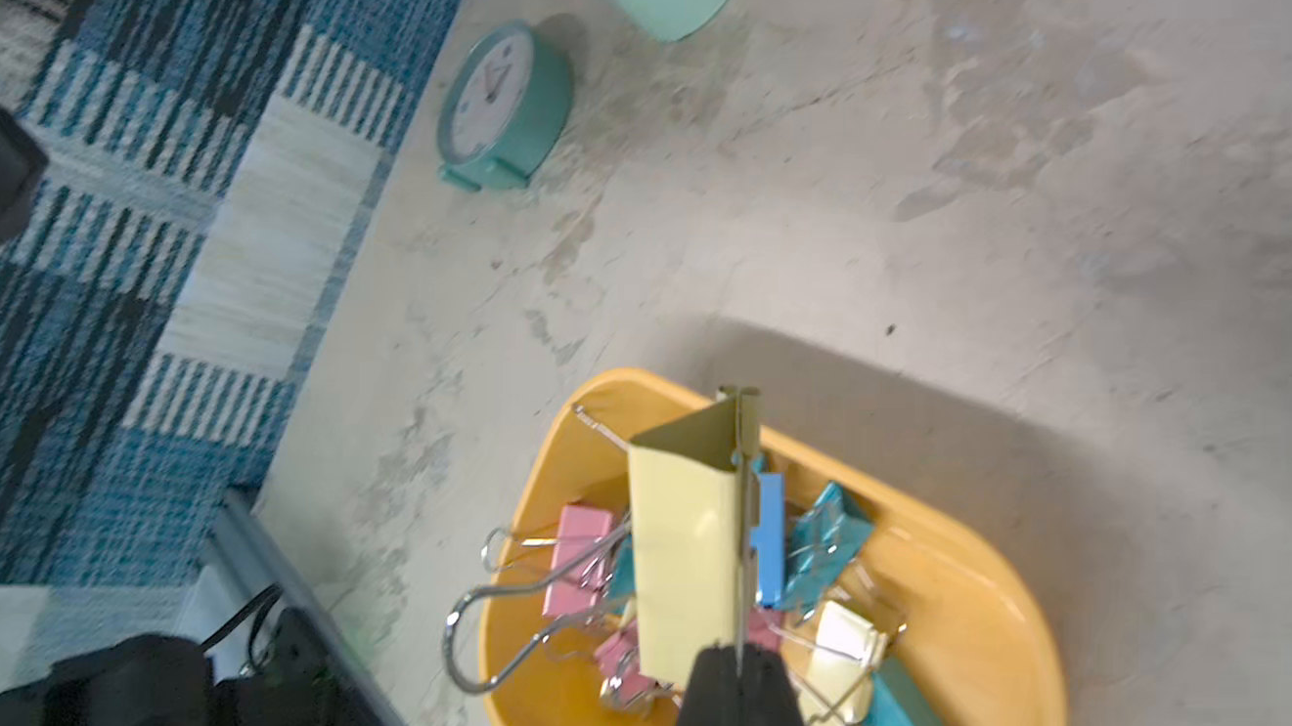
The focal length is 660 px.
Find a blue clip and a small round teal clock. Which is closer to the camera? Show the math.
Blue clip: pixel (779, 529), depth ≈ 28.5 cm
Small round teal clock: pixel (511, 93), depth ≈ 50.6 cm
Comparison: 28.5 < 50.6
Closer to the camera: blue clip
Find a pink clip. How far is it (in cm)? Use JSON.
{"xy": [569, 598], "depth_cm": 32.5}
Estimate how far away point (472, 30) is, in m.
0.659
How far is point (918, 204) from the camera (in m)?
0.323
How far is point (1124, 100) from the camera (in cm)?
28.1
